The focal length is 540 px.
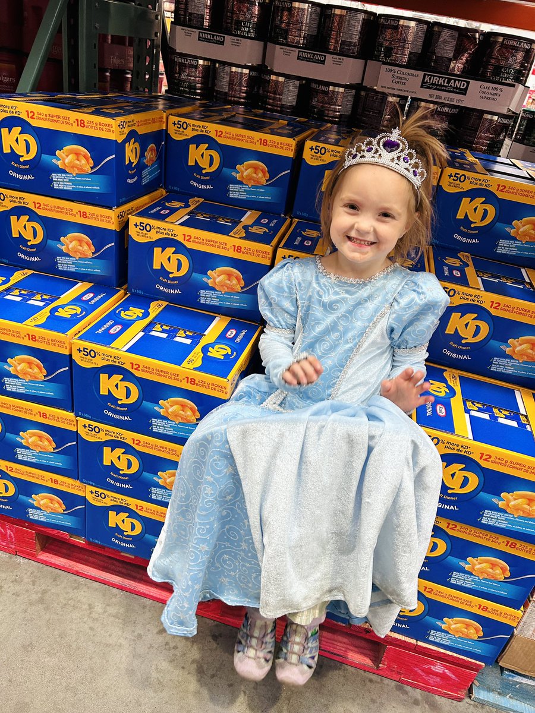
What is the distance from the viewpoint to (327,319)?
3.68ft

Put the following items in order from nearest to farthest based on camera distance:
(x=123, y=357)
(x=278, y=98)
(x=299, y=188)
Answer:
(x=123, y=357) < (x=299, y=188) < (x=278, y=98)

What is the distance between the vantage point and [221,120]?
140 cm

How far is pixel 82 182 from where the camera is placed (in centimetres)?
128

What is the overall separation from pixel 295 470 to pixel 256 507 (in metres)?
0.10

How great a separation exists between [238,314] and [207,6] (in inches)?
41.5

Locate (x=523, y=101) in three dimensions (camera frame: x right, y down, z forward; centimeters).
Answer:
(80, -80, 168)

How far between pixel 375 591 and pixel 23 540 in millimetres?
974

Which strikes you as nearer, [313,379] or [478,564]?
[313,379]

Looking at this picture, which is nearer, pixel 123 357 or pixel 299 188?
pixel 123 357

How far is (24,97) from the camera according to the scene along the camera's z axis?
1.33m

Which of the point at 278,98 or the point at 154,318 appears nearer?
the point at 154,318

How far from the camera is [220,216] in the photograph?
1.37 meters

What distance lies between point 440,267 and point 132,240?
0.75 m

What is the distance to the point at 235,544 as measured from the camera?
1081mm

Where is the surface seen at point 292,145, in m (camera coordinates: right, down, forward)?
(0.06, -0.52, 1.31)

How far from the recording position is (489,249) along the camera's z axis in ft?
4.49

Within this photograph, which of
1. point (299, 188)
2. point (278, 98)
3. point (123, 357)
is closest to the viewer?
point (123, 357)

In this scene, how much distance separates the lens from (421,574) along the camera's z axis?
125 centimetres

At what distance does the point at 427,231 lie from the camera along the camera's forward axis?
118 centimetres

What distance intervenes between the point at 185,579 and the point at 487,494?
64 cm

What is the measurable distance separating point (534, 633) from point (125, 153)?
4.93 feet

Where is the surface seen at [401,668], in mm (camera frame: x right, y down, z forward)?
(337, 785, 1348)
